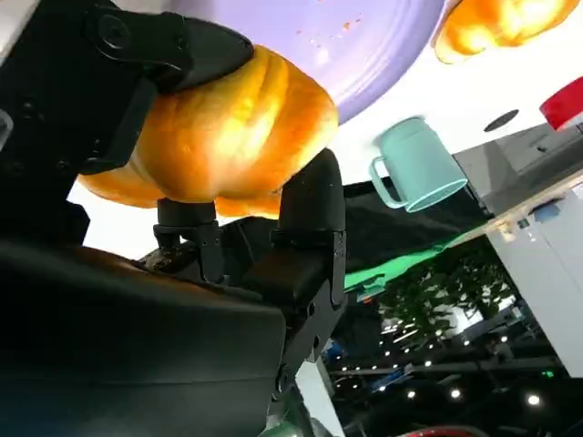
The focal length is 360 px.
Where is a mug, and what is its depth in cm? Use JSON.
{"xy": [425, 175], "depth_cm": 39.7}
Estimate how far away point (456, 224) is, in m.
1.01
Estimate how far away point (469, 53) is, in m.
0.27
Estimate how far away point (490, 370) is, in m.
4.49
